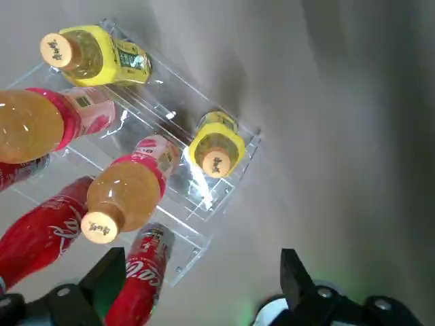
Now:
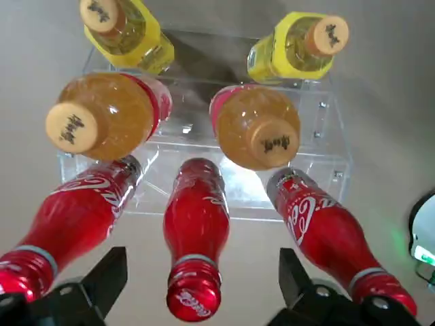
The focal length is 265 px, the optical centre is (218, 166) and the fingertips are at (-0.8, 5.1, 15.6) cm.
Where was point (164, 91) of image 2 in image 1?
[106, 111]
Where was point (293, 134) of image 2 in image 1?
[114, 229]
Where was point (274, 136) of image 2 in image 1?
[100, 223]
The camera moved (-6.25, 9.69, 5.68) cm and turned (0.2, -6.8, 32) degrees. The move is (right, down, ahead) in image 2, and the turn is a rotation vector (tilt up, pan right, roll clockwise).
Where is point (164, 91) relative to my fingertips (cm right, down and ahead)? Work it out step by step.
Match in image 1: (106, 111)
Lens distortion: small
With the camera's turn undone = (106, 111) rotated by (-0.2, 6.8, -32) degrees = (129, 171)
Shift in y = 171 - 91 = 80 px
Pixels from centre = 171 - 166 = 5 px
Depth = (focal length * move down - pixels from centre * move ahead) / shift = (265 * 9.69 - 5 * 5.68) / 80 = (2567.85 - 28.4) / 80 = 2539.45 / 80 = 31.7 cm
Right of the camera = (x - centre x) * depth / focal length = (164 - 218) * 31.7 / 265 = -6.5 cm
Down from the camera = (y - centre y) * depth / focal length = (91 - 166) * 31.7 / 265 = -9.0 cm
Offset = (right, down, depth) - fingertips = (-6.5, -9.0, 31.7) - (-0.8, 5.1, 15.6) = (-5.7, -14.1, 16.1) cm
Is that point where the fingertips would close? no
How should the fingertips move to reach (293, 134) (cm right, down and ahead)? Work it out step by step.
Match in image 1: (114, 229)
Lens distortion: small
With the camera's turn undone = (114, 229) rotated by (-0.2, 6.8, -32) degrees = (194, 264)
Shift in y = 264 - 134 = 130 px
Pixels from centre = 264 - 166 = 98 px
Depth = (focal length * move down - pixels from centre * move ahead) / shift = (265 * 9.69 - 98 * 5.68) / 130 = (2567.85 - 556.64) / 130 = 2011.21 / 130 = 15.5 cm
Right of the camera = (x - centre x) * depth / focal length = (293 - 218) * 15.5 / 265 = 4.4 cm
Down from the camera = (y - centre y) * depth / focal length = (134 - 166) * 15.5 / 265 = -1.9 cm
Offset = (right, down, depth) - fingertips = (4.4, -1.9, 15.5) - (-0.8, 5.1, 15.6) = (5.2, -7.0, -0.1) cm
Is that point where the fingertips would close? no
